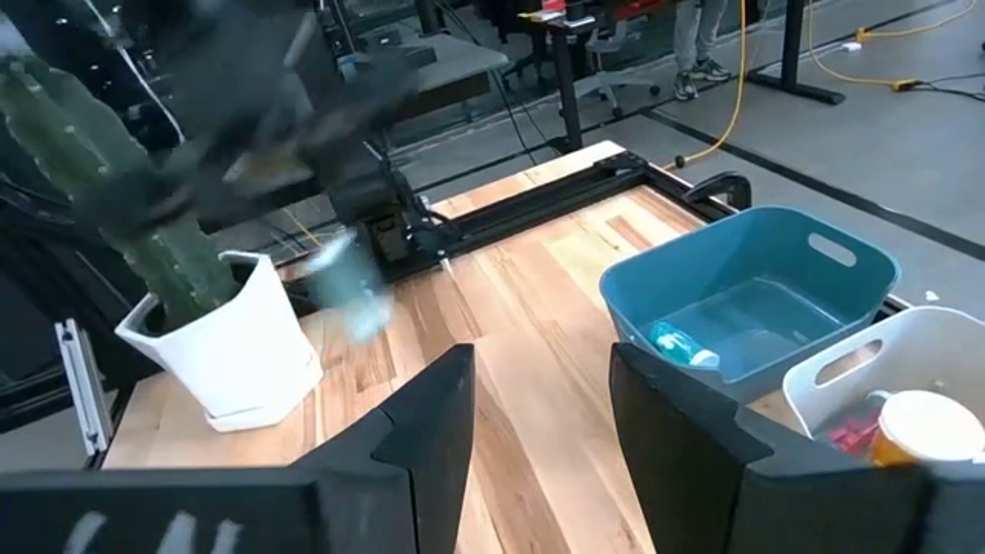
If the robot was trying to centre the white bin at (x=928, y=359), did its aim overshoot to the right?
No.
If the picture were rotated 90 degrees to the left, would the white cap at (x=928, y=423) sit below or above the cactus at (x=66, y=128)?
Above.
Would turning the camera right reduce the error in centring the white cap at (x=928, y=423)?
Yes.
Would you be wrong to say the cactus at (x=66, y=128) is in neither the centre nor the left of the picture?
Yes.
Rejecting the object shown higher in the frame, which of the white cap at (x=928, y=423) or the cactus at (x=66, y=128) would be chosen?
The white cap.
